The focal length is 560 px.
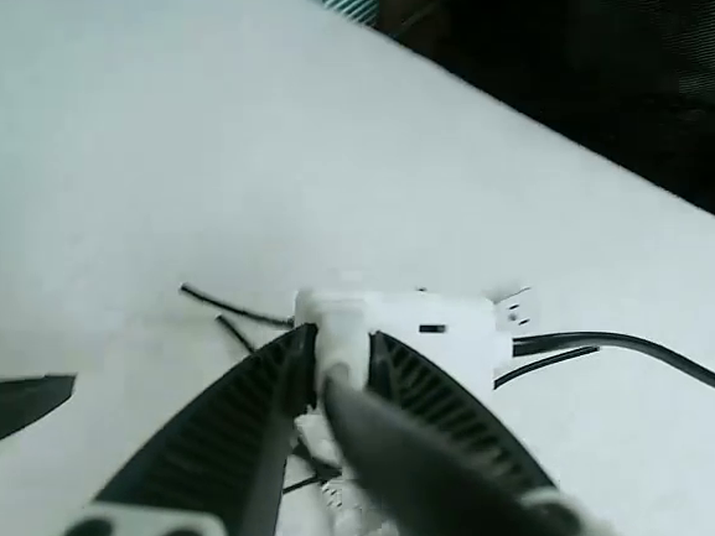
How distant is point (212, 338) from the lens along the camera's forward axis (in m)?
0.359

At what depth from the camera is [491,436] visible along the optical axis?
0.318ft

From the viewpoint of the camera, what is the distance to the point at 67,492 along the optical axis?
1.007ft

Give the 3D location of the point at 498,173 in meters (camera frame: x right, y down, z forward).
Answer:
(0.113, -0.076, 0.447)

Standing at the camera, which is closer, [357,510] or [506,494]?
[506,494]

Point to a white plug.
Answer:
(335, 318)

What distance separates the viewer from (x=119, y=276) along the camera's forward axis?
1.241 feet

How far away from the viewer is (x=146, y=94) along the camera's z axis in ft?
1.537

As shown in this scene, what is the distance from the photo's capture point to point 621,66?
57.4cm

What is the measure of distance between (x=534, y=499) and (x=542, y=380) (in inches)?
11.61

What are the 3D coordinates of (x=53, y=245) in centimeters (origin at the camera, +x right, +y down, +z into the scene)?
(-20.6, -1.5, 38.8)

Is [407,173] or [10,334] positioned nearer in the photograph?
[10,334]

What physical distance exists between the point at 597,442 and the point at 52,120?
458 millimetres

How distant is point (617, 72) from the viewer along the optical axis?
0.581 m

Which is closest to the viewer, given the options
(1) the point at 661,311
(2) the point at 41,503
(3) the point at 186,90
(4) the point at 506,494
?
(4) the point at 506,494

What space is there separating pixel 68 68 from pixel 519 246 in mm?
399

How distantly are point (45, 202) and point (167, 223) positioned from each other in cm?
8.9

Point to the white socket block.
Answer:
(431, 326)

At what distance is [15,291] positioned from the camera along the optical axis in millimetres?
368
